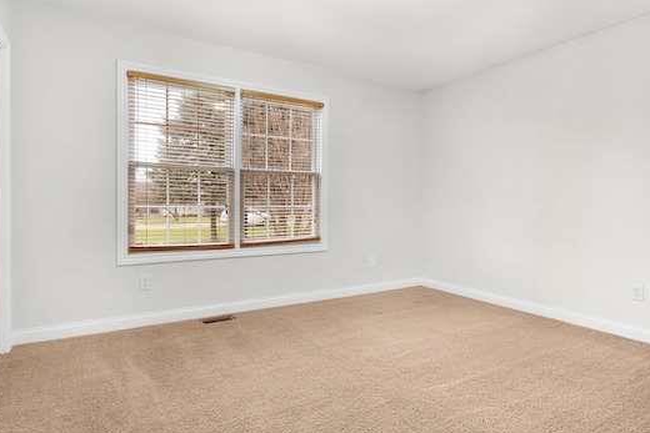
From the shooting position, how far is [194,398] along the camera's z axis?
2291 mm

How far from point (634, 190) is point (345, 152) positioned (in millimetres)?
2737

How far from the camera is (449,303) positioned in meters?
4.33

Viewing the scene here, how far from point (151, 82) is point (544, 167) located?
368 centimetres

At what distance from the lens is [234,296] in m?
4.01

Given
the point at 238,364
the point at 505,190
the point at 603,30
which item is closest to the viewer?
the point at 238,364

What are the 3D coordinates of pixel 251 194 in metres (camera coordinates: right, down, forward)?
(-0.73, -0.23, 4.11)

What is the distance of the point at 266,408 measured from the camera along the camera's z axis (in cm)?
217

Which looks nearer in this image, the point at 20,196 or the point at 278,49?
the point at 20,196

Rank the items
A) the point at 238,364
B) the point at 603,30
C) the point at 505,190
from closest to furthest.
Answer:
1. the point at 238,364
2. the point at 603,30
3. the point at 505,190

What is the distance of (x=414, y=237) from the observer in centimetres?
523

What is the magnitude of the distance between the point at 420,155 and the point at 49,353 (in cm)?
426

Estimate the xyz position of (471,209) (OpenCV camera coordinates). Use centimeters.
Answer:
(168, -9, 457)

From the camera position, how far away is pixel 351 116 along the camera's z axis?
467cm

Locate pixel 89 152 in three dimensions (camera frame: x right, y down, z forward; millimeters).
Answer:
(-1886, -515, 3347)

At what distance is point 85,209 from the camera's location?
3.35m

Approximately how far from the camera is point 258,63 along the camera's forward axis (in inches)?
160

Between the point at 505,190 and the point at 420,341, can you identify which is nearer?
the point at 420,341

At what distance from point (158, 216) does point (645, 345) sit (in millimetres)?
4071

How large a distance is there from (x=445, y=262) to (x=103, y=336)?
3.61m

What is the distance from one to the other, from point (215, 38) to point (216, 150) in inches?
39.5

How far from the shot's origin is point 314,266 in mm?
4475

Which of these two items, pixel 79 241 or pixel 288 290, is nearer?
pixel 79 241
